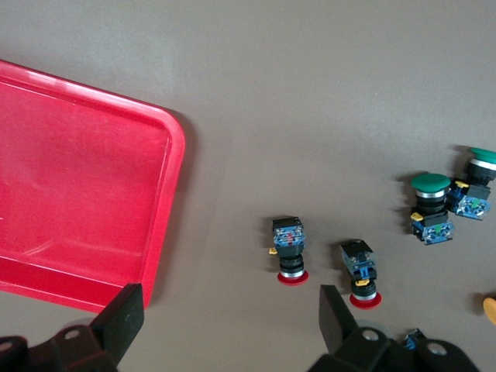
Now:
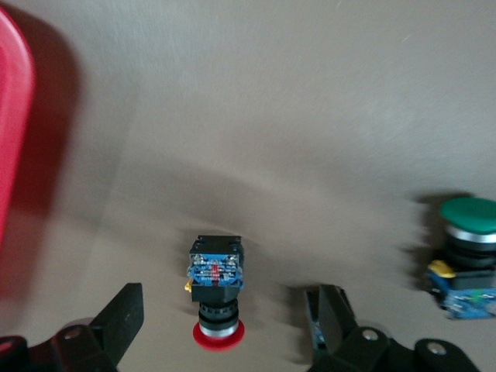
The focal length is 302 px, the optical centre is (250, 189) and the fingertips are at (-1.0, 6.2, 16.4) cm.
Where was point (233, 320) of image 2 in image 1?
[301, 267]
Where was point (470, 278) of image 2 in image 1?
[432, 218]
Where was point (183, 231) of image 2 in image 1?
[263, 219]
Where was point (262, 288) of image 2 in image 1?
[314, 247]
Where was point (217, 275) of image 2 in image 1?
[291, 239]
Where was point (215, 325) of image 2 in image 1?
[291, 270]
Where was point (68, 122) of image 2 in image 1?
[192, 166]
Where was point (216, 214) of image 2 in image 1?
[281, 205]
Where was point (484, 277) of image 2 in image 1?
[440, 216]
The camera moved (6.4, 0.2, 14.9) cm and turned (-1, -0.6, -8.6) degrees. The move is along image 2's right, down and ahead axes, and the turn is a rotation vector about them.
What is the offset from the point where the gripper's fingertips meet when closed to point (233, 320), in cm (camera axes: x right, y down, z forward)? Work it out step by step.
Match in image 1: (301, 267)
Lens distortion: small
Without the rotation = (301, 267) rotated by (1, 0.6, 8.6) degrees = (292, 268)
Parallax in x = 292 − 233 = 59 px
Pixels from centre = 292 − 250 = 42 px
Depth = (focal length × move right − pixels from centre × move ahead) / parallax = (302 × 6.4 − 42 × 14.9) / 59 = (1932.8 − 625.8) / 59 = 1307 / 59 = 22.2 cm
Right of the camera = (x − centre x) × depth / focal length = (233 − 250) × 22.2 / 302 = -1.2 cm
Down from the camera = (y − centre y) × depth / focal length = (320 − 189) × 22.2 / 302 = 9.6 cm
From the fingertips = (right, down, depth) − fingertips = (-1.2, 9.6, 22.2) − (-1.0, 6.2, 16.4) = (-0.2, 3.4, 5.8) cm
Between the fingers? no
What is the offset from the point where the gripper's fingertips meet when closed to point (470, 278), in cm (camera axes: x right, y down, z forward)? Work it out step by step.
Match in image 1: (432, 218)
Lens distortion: small
Without the rotation = (432, 218) rotated by (1, 0.6, 8.6) degrees = (430, 240)
Parallax in x = 430 − 470 = -40 px
Pixels from centre = 430 − 250 = 180 px
Depth = (focal length × move right − pixels from centre × move ahead) / parallax = (302 × 6.4 − 180 × 14.9) / (-40) = (1932.8 − 2682) / (-40) = -749.2 / (-40) = 18.7 cm
Right of the camera ≈ 13.8 cm
Down from the camera ≈ 5.6 cm
From the fingertips = (right, down, depth) − fingertips = (13.8, 5.6, 18.7) − (-1.0, 6.2, 16.4) = (14.8, -0.6, 2.3) cm
Between the fingers? no
